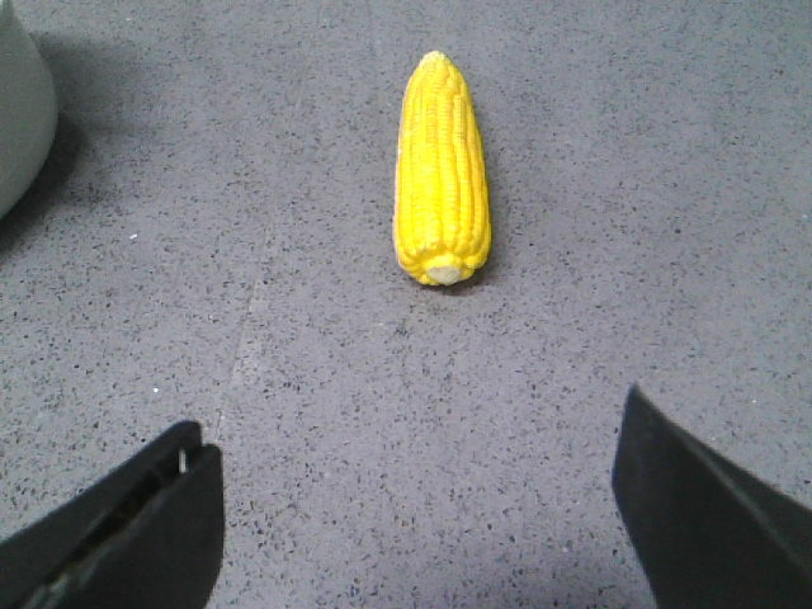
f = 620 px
**Question:** how far in front of the tool tip is the corn located at x=440, y=225, along the approach
A. 205mm B. 303mm
**Answer:** A

**Question:** What lateral offset do the fingertips have to make up to be aligned with the corn located at x=440, y=225?
**Answer:** right: 15mm

